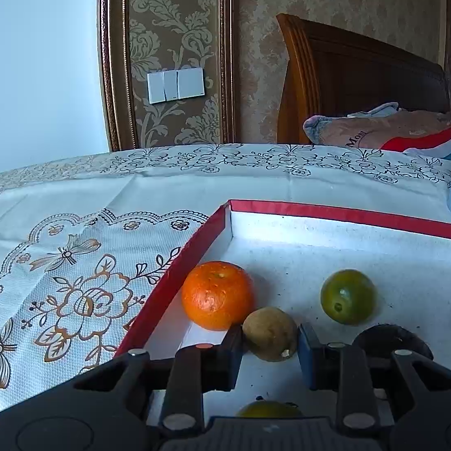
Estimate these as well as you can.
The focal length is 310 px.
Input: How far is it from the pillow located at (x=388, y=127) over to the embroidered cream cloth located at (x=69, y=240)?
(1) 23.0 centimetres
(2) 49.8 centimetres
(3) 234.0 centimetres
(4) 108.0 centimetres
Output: 4
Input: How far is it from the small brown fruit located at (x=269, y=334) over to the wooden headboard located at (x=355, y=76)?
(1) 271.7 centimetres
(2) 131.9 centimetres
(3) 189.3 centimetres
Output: 2
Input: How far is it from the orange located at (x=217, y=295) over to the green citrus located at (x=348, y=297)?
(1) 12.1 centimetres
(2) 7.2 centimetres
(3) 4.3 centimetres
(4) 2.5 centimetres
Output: 2
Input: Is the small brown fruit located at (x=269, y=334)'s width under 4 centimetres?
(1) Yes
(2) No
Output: 1
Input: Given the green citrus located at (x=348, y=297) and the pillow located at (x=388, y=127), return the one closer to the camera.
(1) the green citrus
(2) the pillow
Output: 1
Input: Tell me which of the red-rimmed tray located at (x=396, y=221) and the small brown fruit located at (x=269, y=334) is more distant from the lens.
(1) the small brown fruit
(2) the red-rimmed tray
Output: 2
